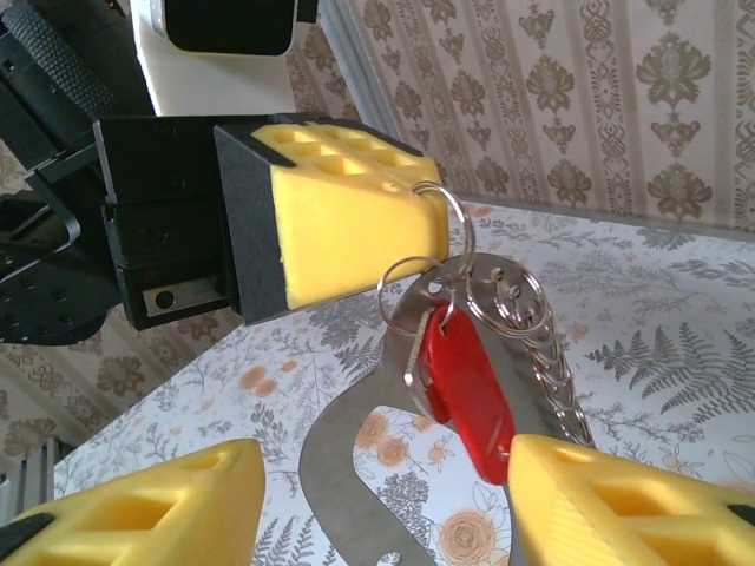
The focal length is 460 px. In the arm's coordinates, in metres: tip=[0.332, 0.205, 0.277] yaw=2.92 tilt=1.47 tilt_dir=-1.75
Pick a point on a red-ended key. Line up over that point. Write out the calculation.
Red-ended key: at (465, 382)
Going straight down, the gripper lands: below the image
Error right in the image ≈ 0.019 m
Error up in the image ≈ 0.018 m
Image right, in the arm's axes = (cos(yaw), sin(yaw)) = (cos(2.92), sin(2.92)) = (-0.976, 0.220)
Image up, in the arm's axes = (-sin(yaw), cos(yaw)) = (-0.220, -0.976)
Move = error right * image right + error up * image up = 0.019 * (-0.976, 0.220) + 0.018 * (-0.220, -0.976) = (-0.023, -0.013) m
Target = tip + move = (0.332, 0.205) + (-0.023, -0.013) = (0.309, 0.192) m
Length of the move = sqrt((-0.023)^2 + (-0.013)^2) = 0.026 m
Lined up to begin with (within 0.02 m)? 0.026 >= 0.02, so no
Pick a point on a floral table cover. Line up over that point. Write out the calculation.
Floral table cover: at (654, 305)
Going straight down, the gripper lands: below the image
Error right in the image ≈ 0.180 m
Error up in the image ≈ 0.296 m
Image right, in the arm's axes = (cos(yaw), sin(yaw)) = (cos(2.92), sin(2.92)) = (-0.976, 0.220)
Image up, in the arm's axes = (-sin(yaw), cos(yaw)) = (-0.220, -0.976)
Move = error right * image right + error up * image up = 0.180 * (-0.976, 0.220) + 0.296 * (-0.220, -0.976) = (-0.241, -0.249) m
Target = tip + move = (0.332, 0.205) + (-0.241, -0.249) = (0.091, -0.044) m
Length of the move = sqrt((-0.241)^2 + (-0.249)^2) = 0.347 m
Lined up to begin with (within 0.02 m)? 0.347 >= 0.02, so no
